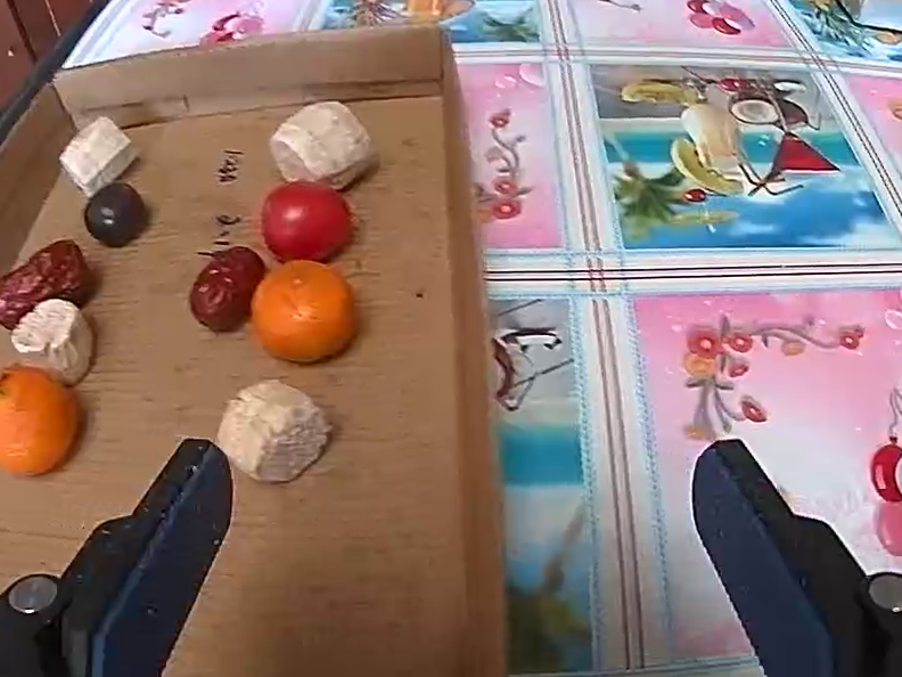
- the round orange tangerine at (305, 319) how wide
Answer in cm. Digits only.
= 3.3
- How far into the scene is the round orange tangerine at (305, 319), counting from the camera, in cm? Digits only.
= 20.9
